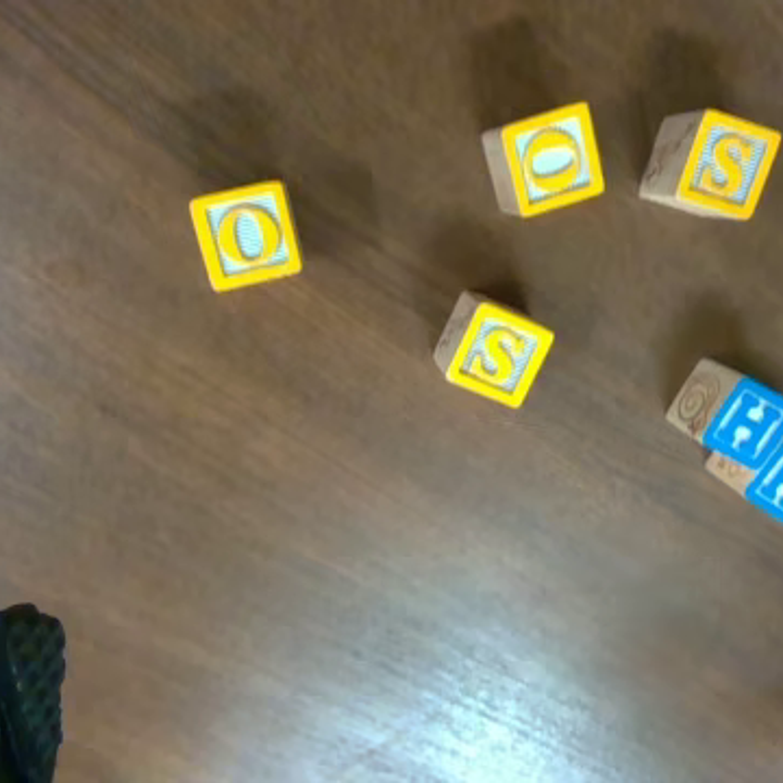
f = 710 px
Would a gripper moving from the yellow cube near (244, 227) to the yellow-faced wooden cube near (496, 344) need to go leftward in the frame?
no

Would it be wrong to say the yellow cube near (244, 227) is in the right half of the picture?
yes

